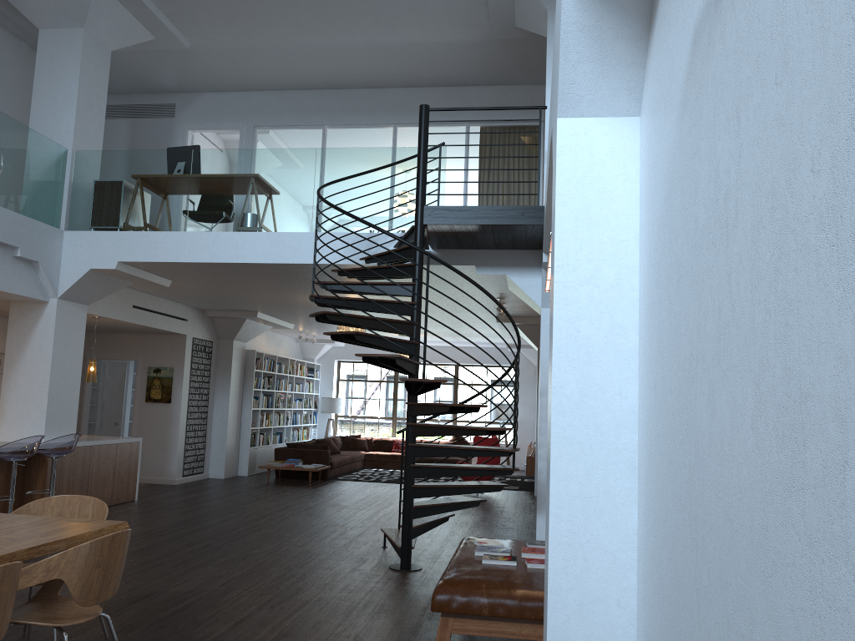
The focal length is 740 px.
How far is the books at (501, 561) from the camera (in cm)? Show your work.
Edge pixels: (482, 559), (516, 561)
True size: about 22.8 cm
Size in pixels = sqrt((516 - 482)^2 + (561 - 559)^2) = 34 px
Distance from the camera = focal length * true size / size in pixels = 740 * 22.8 / 34 = 496.2 cm
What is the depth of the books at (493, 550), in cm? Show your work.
Edge pixels: (474, 550), (511, 550)
True size: about 26.0 cm
Size in pixels = 511 - 474 = 37 px
Distance from the camera = focal length * true size / size in pixels = 740 * 26.0 / 37 = 520.0 cm
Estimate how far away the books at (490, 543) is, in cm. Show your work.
Edge pixels: (473, 542), (502, 543)
True size: about 21.7 cm
Size in pixels = sqrt((502 - 473)^2 + (543 - 542)^2) = 29 px
Distance from the camera = focal length * true size / size in pixels = 740 * 21.7 / 29 = 553.7 cm
